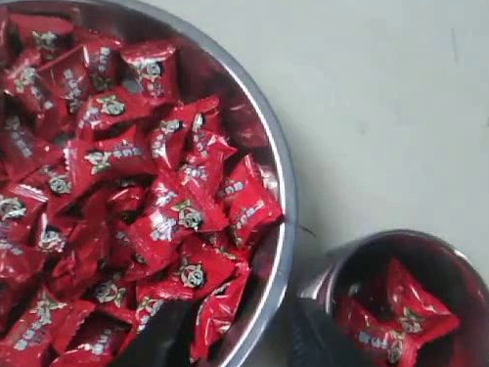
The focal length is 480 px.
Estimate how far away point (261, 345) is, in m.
0.244
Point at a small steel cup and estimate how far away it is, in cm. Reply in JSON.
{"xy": [439, 267], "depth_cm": 19.7}
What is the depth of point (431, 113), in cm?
30.2
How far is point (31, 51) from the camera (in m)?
0.260
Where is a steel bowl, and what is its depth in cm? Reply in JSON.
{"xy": [209, 71], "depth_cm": 25.8}
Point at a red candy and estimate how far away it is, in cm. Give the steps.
Location: (151, 60)
Edge pixels: (148, 42), (151, 99)
Apparent size = √((151 − 148)² + (99 − 42)²) = 57 px
Physical size ≈ 3.0 cm
Depth = focal length × physical size ÷ apparent size = 480 × 3.0 ÷ 57 = 25.3 cm
